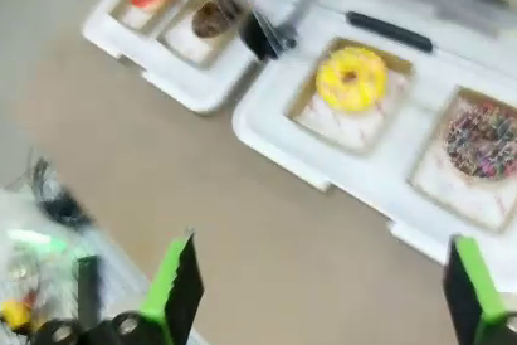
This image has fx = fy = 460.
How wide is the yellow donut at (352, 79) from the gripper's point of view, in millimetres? 92 mm
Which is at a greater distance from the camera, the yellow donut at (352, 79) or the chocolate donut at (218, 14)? The chocolate donut
